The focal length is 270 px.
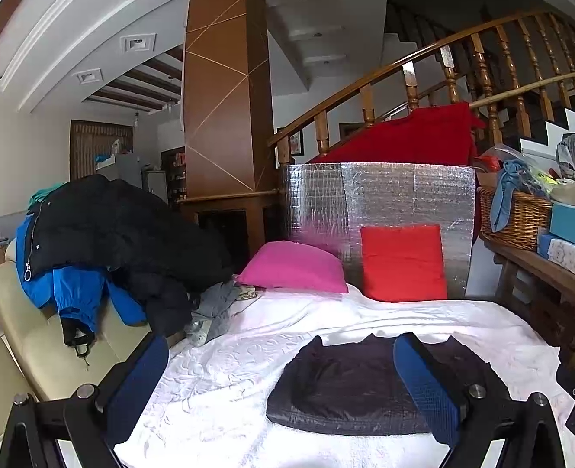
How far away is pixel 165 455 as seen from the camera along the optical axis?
342mm

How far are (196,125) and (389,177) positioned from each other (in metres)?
0.983

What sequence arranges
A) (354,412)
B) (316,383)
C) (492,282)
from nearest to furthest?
(354,412) → (316,383) → (492,282)

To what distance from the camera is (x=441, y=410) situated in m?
0.064

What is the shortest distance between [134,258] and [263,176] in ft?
2.615

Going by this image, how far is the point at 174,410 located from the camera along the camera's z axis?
47.0 cm

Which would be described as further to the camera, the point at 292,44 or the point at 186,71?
the point at 292,44

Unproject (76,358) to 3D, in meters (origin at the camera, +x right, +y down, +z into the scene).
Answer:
(-0.515, 0.289, 0.437)

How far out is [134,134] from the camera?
166.79 inches

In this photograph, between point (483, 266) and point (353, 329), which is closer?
point (353, 329)

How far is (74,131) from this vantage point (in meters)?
2.848

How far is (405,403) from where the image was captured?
397 mm

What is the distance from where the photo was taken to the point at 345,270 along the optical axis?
4.433 feet

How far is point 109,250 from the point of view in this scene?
579 millimetres

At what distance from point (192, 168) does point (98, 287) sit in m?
0.827

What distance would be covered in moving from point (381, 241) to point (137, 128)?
16.448ft

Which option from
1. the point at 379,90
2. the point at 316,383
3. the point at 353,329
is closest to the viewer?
the point at 316,383

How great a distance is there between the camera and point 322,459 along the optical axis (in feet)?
1.147

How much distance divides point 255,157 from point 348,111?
146.09 inches

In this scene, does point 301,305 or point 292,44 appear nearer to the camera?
point 301,305

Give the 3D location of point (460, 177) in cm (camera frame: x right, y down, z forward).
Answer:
(84.1, -29.3, 107.0)

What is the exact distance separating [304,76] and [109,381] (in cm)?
480.8

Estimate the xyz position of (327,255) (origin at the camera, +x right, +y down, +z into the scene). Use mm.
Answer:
(164, 89, 1085)
